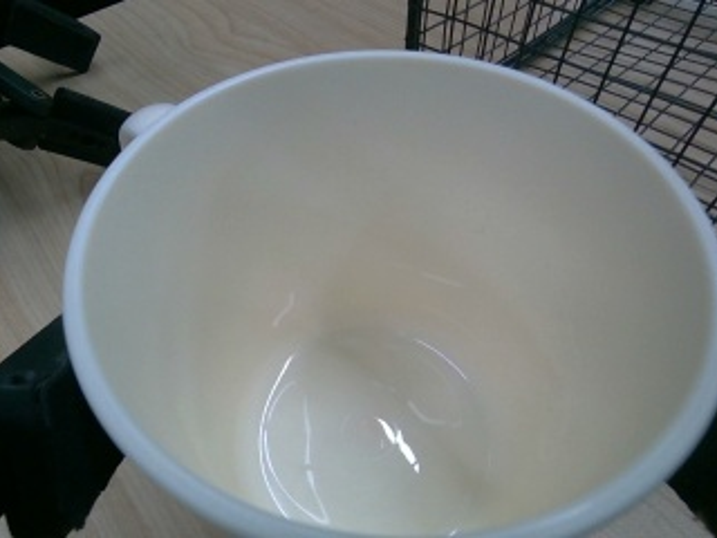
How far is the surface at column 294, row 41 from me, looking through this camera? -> Around 27 cm
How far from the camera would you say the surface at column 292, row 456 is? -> Around 11 cm
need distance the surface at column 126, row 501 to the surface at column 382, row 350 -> Around 8 cm
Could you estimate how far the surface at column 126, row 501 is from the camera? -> Around 13 cm
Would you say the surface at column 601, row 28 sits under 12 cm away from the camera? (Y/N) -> N
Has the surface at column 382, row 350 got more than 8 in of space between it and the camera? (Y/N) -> N
